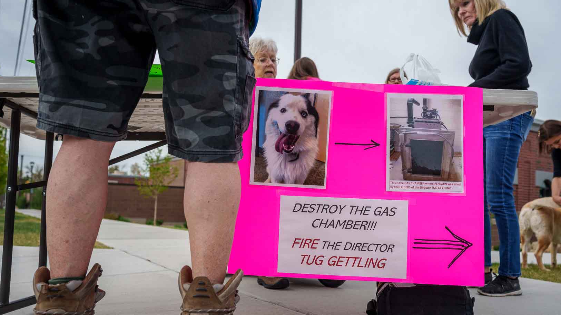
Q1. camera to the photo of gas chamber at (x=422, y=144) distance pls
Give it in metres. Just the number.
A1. 1.377

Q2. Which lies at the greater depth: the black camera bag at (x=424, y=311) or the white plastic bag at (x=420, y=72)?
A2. white plastic bag

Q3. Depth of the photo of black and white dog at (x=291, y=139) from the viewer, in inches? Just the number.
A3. 54.8

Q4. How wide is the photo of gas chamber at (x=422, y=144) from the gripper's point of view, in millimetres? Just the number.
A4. 222

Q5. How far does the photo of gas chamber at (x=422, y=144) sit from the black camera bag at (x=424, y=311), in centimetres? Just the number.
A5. 45.1

